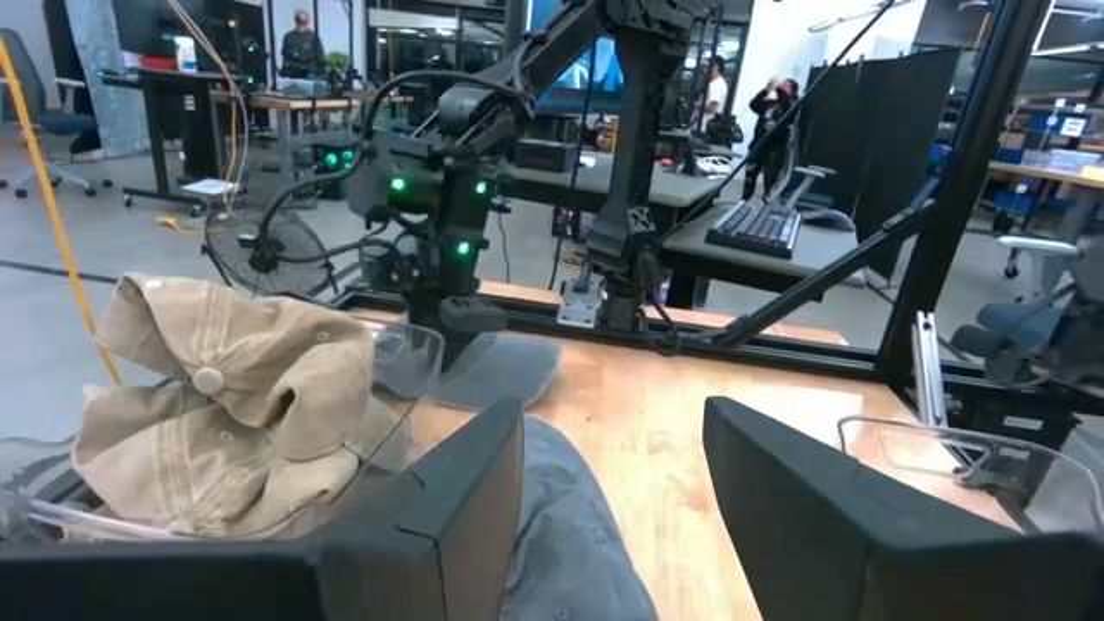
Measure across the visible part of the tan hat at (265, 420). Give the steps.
True size ~ 17.5 cm
Edge pixels: (95, 386), (379, 443)
Size in the image = sqrt((379 - 95)**2 + (443 - 386)**2) = 290 px
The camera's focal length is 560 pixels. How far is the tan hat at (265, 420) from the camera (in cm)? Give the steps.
Distance from the camera = focal length * true size / size in the image = 560 * 17.5 / 290 = 33.8 cm
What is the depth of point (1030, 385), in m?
0.733
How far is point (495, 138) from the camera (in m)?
0.491
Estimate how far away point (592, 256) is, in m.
0.732
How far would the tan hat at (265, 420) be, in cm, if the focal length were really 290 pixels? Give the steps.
Distance from the camera = focal length * true size / size in the image = 290 * 17.5 / 290 = 17.5 cm
